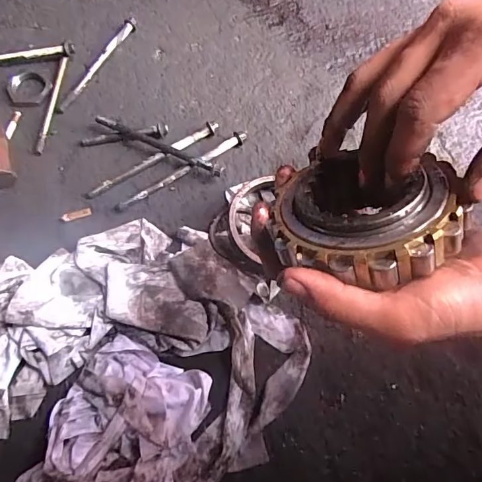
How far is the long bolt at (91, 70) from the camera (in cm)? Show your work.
Edge pixels: (135, 19), (57, 110)
Physical size ~ 18.6 cm
Size in the image = sqrt((135 - 57)**2 + (110 - 19)**2) = 120 px
Focal length ~ 410 px
Depth = focal length * physical size / size in the image = 410 * 18.6 / 120 = 63.6 cm
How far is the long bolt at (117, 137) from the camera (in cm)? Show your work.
Edge pixels: (80, 140), (168, 131)
Physical size ~ 12.8 cm
Size in the image = sqrt((168 - 80)**2 + (140 - 131)**2) = 88 px
Depth = focal length * physical size / size in the image = 410 * 12.8 / 88 = 59.6 cm
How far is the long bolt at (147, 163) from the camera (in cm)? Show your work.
Edge pixels: (85, 195), (218, 124)
Physical size ~ 20.9 cm
Size in the image = sqrt((218 - 85)**2 + (195 - 124)**2) = 151 px
Depth = focal length * physical size / size in the image = 410 * 20.9 / 151 = 56.7 cm
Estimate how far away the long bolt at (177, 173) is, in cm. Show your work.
Edge pixels: (118, 212), (246, 133)
Physical size ~ 20.6 cm
Size in the image = sqrt((246 - 118)**2 + (212 - 133)**2) = 150 px
Depth = focal length * physical size / size in the image = 410 * 20.6 / 150 = 56.3 cm
